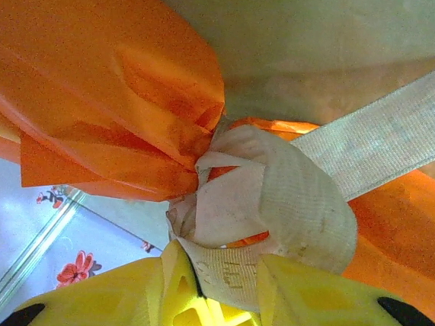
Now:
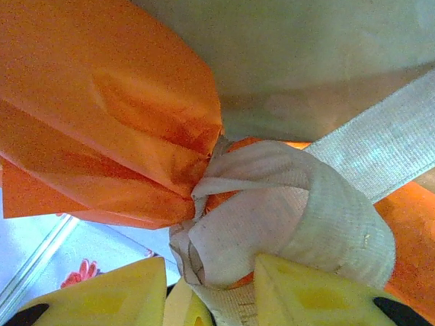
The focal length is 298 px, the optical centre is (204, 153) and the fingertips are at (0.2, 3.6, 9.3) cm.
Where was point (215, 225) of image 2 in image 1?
[216, 192]
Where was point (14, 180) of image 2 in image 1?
[32, 152]
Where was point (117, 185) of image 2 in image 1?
[129, 155]
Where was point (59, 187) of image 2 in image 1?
[76, 156]
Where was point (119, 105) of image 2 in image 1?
[136, 79]
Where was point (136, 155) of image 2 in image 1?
[148, 126]
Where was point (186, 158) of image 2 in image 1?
[192, 132]
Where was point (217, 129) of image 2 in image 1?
[220, 107]
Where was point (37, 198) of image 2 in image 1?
[53, 168]
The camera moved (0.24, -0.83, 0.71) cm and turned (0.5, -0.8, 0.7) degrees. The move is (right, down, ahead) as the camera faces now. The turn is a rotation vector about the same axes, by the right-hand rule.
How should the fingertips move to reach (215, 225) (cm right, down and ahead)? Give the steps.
Match in image 1: (216, 192)
Lens distortion: small
Corrected for the turn = (216, 192) rotated by (-0.5, 0.8, -0.7) degrees = (221, 194)
Parallax in y = 194 − 225 = -31 px
Pixels from centre = 194 − 153 = 41 px
Depth = (focal length × move down − pixels from centre × move ahead) / parallax = (298 × (-0.83) − 41 × 0.71) / (-31) = (-247.34 − 29.11) / (-31) = -276.45 / (-31) = 8.9 cm
Right of the camera = (x − centre x) × depth / focal length = (215 − 204) × 8.9 / 298 = 0.3 cm
Down from the camera = (y − centre y) × depth / focal length = (225 − 153) × 8.9 / 298 = 2.2 cm
From the fingertips = (right, down, depth) − fingertips = (0.3, 2.2, 8.9) − (0.2, 3.6, 9.3) = (0.1, -1.4, -0.4) cm
Between the fingers? maybe
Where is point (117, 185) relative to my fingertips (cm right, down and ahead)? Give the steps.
Match in image 1: (129, 155)
Lens distortion: small
Corrected for the turn = (129, 155) rotated by (-0.5, 0.8, -0.7) degrees = (133, 158)
Parallax in y = 158 − 185 = -27 px
Pixels from centre = 158 − 153 = 5 px
Depth = (focal length × move down − pixels from centre × move ahead) / parallax = (298 × (-0.83) − 5 × 0.71) / (-27) = (-247.34 − 3.55) / (-27) = -250.89 / (-27) = 9.3 cm
Right of the camera = (x − centre x) × depth / focal length = (117 − 204) × 9.3 / 298 = -2.7 cm
Down from the camera = (y − centre y) × depth / focal length = (185 − 153) × 9.3 / 298 = 1.0 cm
From the fingertips = (right, down, depth) − fingertips = (-2.7, 1.0, 9.3) − (0.2, 3.6, 9.3) = (-2.9, -2.6, 0.0) cm
Between the fingers? no
